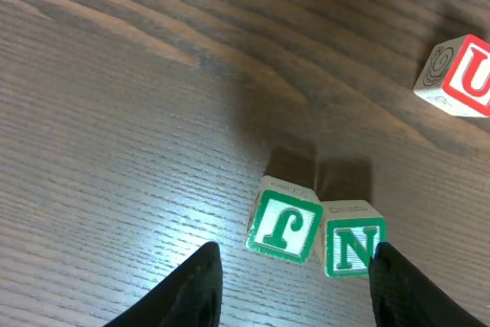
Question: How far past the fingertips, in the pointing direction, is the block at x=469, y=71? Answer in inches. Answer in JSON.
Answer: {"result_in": 3.5}

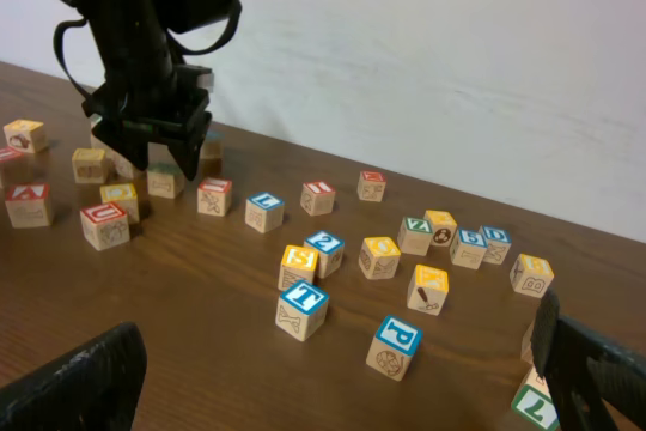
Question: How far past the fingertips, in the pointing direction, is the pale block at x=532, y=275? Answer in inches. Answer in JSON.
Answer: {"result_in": 10.6}

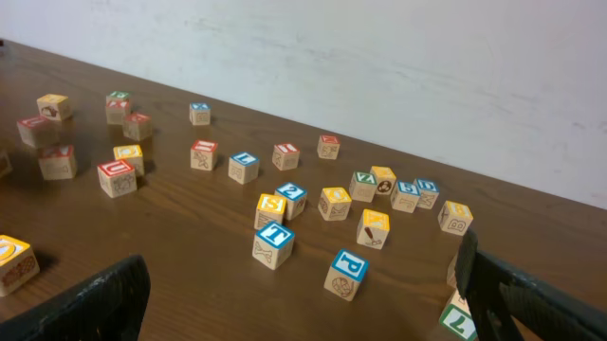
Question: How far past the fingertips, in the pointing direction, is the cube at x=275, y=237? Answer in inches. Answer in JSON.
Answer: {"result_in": 6.9}

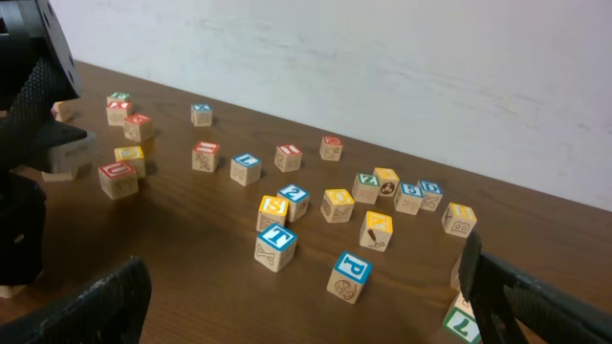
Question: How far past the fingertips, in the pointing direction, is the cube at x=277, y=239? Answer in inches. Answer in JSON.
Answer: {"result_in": 6.9}

